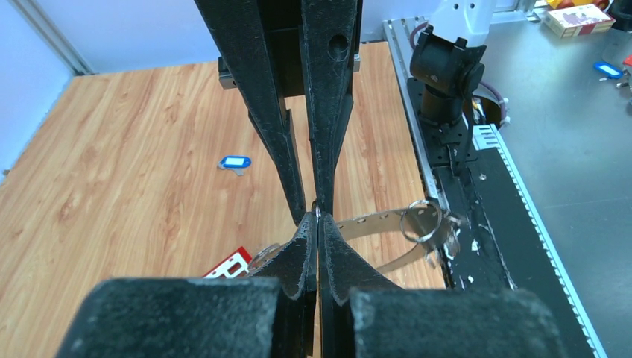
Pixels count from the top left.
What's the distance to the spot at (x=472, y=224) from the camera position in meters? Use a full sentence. The spot at (x=472, y=224) has a depth from the camera of 0.418 m.
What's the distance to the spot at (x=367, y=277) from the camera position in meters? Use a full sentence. The spot at (x=367, y=277) has a depth from the camera of 0.080 m.
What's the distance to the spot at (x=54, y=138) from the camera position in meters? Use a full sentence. The spot at (x=54, y=138) has a depth from the camera of 0.610 m.
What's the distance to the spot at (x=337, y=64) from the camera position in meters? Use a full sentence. The spot at (x=337, y=64) has a depth from the camera of 0.126 m.
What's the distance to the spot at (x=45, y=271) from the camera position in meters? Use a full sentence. The spot at (x=45, y=271) has a depth from the camera of 0.446 m.
